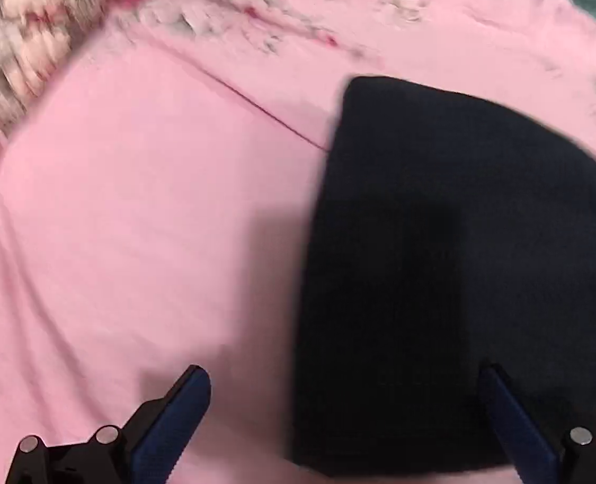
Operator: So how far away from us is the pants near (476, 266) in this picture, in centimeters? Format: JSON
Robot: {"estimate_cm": 11.0}
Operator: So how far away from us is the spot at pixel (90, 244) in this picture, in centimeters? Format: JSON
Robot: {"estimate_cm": 16.7}
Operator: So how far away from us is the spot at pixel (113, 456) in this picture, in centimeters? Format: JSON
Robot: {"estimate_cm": 6.0}
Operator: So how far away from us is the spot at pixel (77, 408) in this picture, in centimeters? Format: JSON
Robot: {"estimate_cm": 12.4}
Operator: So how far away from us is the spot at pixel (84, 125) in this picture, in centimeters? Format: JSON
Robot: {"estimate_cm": 20.8}
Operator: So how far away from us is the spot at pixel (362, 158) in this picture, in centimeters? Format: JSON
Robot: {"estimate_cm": 13.5}
